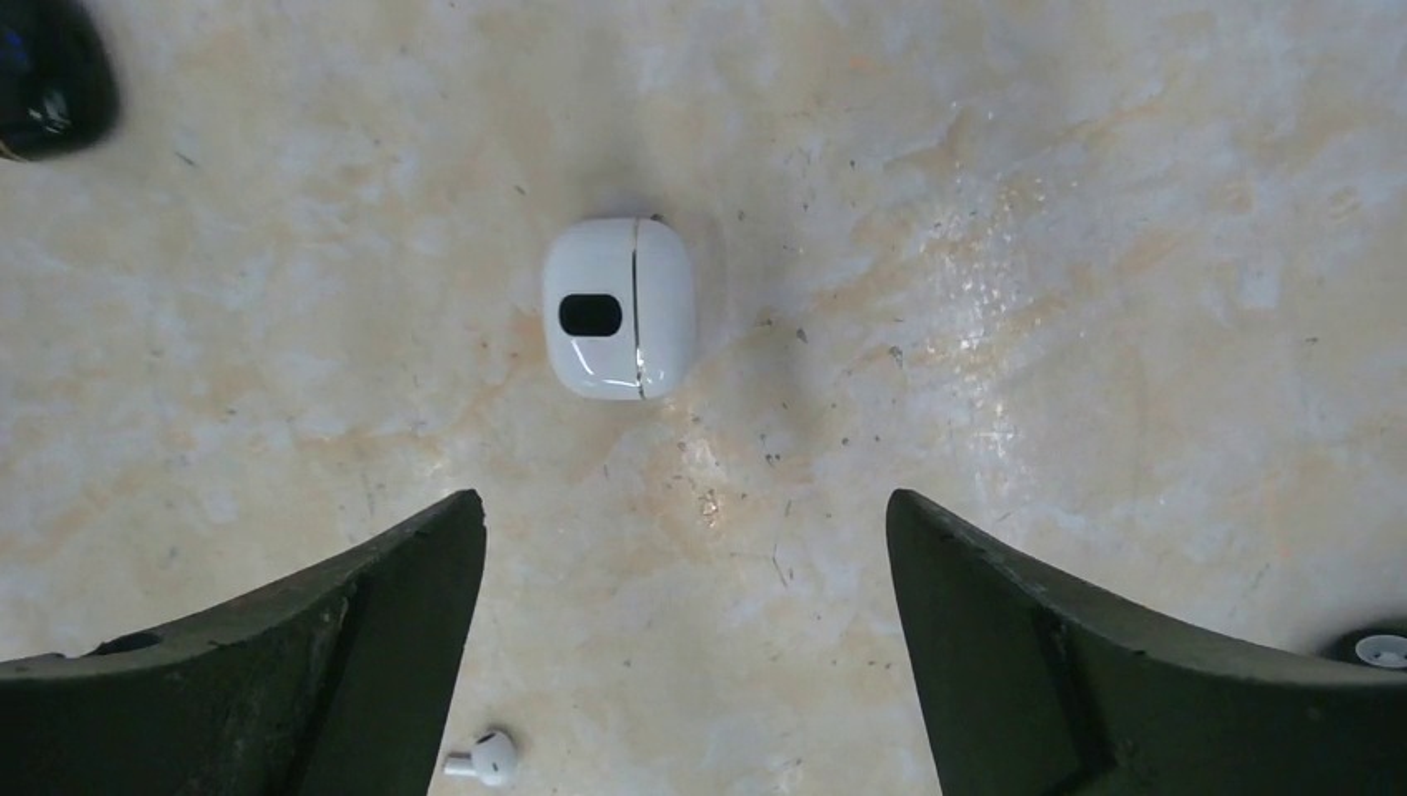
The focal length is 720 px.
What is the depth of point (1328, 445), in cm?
21.6
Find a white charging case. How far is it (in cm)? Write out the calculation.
Location: (618, 309)
Endpoints: (618, 219), (618, 398)
Span in the image = 398 - 219 = 179 px
Physical span ~ 5.2 cm
Depth = focal length * physical span / span in the image = 720 * 5.2 / 179 = 20.9 cm
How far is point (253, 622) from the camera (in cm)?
7.9
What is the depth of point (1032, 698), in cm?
8.4
